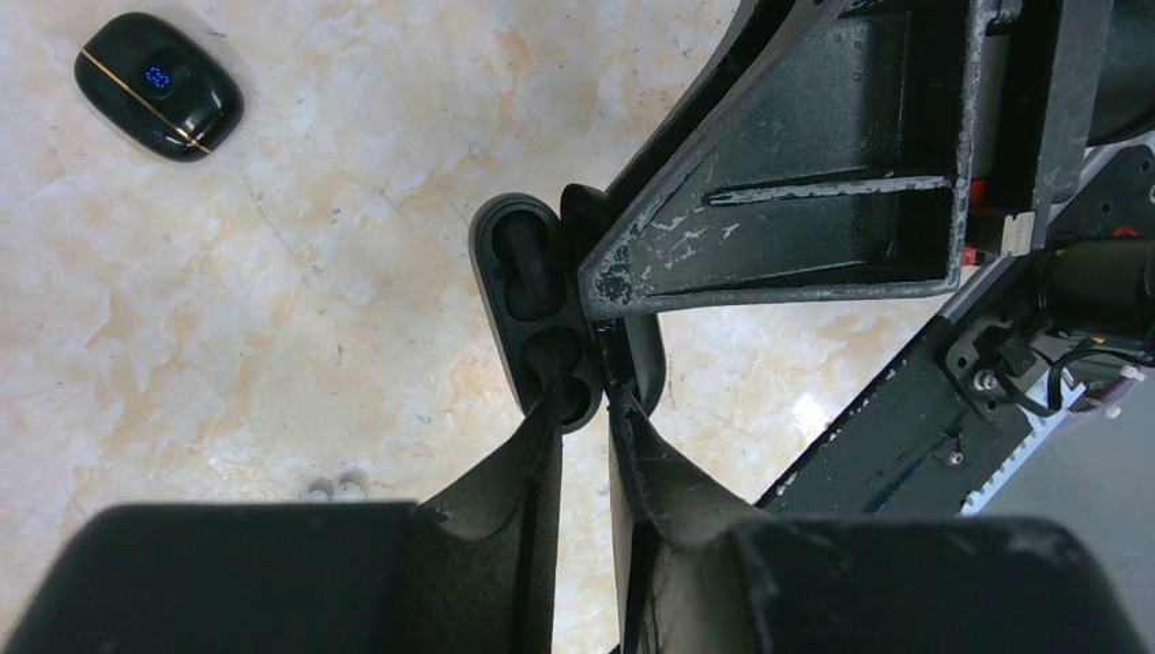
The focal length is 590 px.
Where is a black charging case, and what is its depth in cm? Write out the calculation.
Location: (154, 82)
Opposite edges: (124, 131), (194, 42)
Size in pixels = sqrt((194 - 124)^2 + (131 - 42)^2) = 113 px
True size ≈ 4.4 cm
Depth = focal length * true size / size in pixels = 590 * 4.4 / 113 = 23.0 cm
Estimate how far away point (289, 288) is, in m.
0.269
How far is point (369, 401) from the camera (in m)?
0.287
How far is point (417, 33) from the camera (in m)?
0.267
